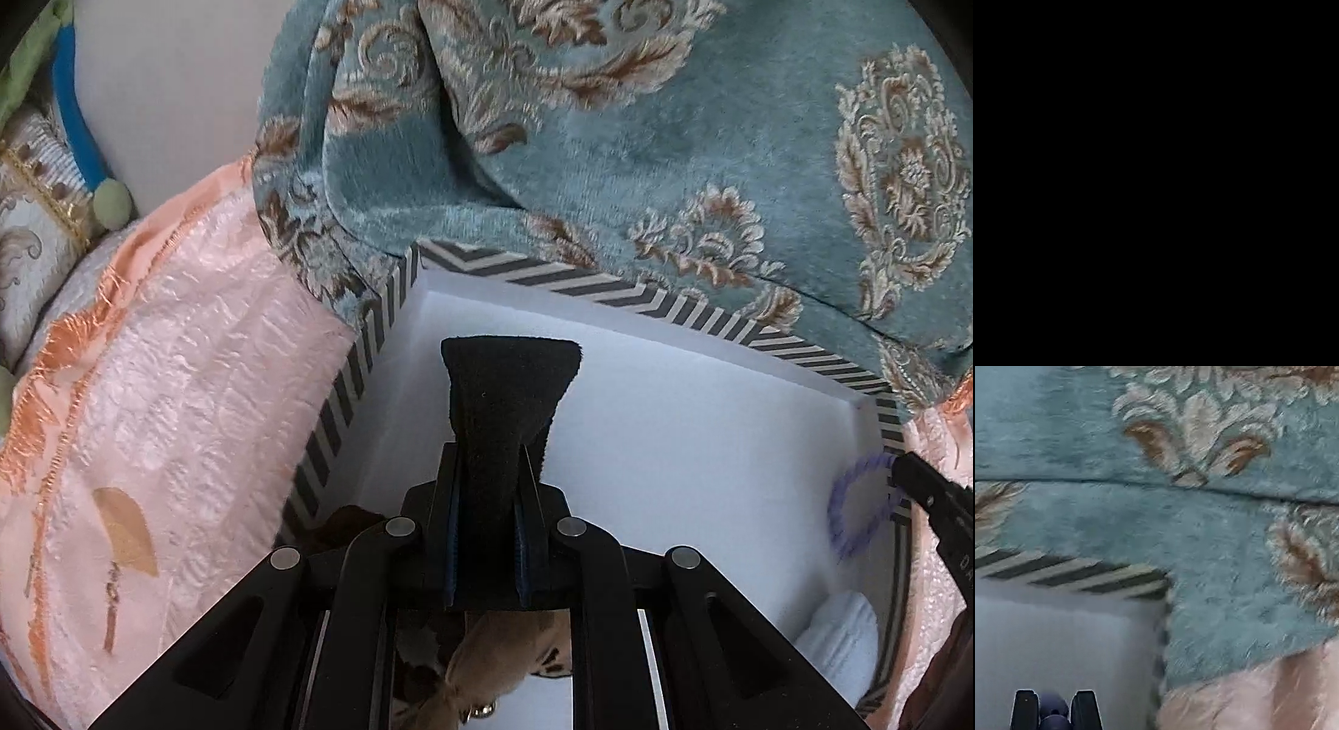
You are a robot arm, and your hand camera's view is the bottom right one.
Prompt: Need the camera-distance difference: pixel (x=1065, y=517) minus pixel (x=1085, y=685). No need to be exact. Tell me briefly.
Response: About 43 millimeters further away.

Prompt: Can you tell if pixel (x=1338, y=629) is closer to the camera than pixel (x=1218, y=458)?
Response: Yep.

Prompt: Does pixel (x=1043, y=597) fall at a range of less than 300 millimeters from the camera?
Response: Yep.

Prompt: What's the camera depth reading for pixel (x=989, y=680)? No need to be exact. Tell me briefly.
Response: Roughly 164 millimeters from the viewpoint.

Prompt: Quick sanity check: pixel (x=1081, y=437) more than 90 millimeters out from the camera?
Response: Yep.

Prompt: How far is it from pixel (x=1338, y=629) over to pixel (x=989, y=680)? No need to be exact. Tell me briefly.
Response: It's about 156 millimeters.

